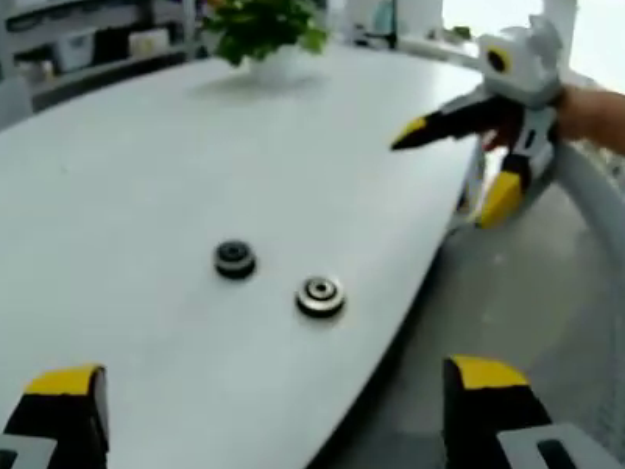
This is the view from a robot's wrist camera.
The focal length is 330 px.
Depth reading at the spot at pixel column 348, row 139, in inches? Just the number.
23.6
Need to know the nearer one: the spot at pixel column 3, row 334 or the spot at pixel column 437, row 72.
spot at pixel column 3, row 334
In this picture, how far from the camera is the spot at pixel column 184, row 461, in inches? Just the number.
7.1
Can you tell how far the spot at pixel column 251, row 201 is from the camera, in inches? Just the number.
16.7
